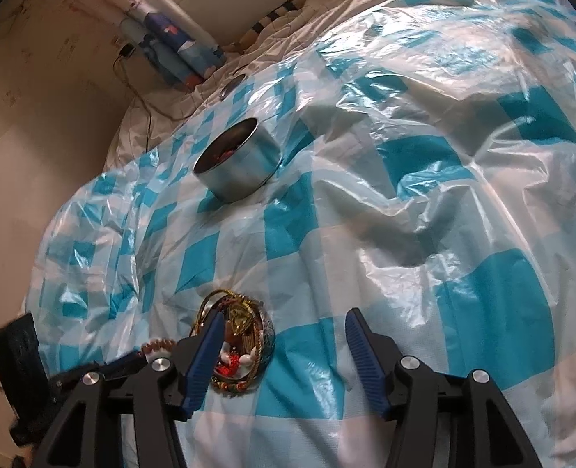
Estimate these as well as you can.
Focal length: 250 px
> Is the surface at (161, 75) or is the surface at (241, 151) the farther one from the camera? Tell me briefly.
The farther one is the surface at (161, 75).
> Is the surface at (432, 357) or is the surface at (455, 119) the farther one from the camera? Tell me briefly.
The farther one is the surface at (455, 119).
> Is the surface at (258, 133) or is the surface at (498, 271) the farther one from the camera? Tell me briefly.
The farther one is the surface at (258, 133).
